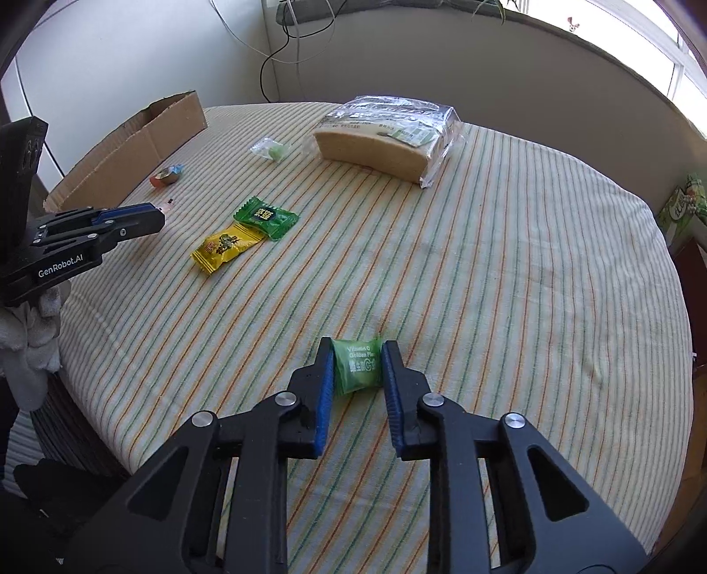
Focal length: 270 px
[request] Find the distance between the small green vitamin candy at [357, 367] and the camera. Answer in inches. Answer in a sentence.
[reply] Relative to the camera, the small green vitamin candy at [357, 367] sits at a depth of 4.3 in.
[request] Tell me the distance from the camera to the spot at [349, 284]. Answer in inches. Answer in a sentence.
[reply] The z-distance from the camera to the spot at [349, 284] is 5.9 in.
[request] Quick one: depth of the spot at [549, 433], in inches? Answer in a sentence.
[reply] The distance between the camera and the spot at [549, 433] comes out to 3.7 in.
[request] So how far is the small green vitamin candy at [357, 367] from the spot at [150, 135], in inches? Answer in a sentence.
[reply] The small green vitamin candy at [357, 367] and the spot at [150, 135] are 13.9 in apart.
